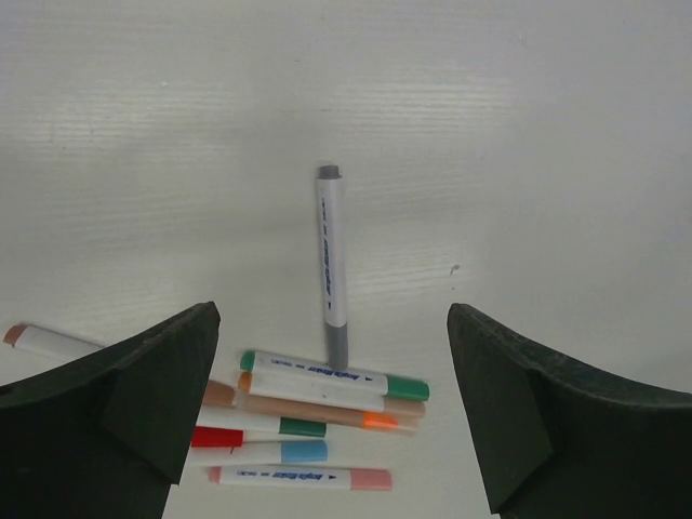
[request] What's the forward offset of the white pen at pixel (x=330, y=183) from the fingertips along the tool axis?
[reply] The approach-axis offset between the TCP and the white pen at pixel (x=330, y=183) is 100 millimetres.
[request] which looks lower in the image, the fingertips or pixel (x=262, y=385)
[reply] In the image, pixel (x=262, y=385) appears lower than the fingertips.
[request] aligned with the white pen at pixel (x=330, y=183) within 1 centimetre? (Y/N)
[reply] N
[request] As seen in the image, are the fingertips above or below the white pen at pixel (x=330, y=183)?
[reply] The fingertips appear below the white pen at pixel (x=330, y=183) in the image.
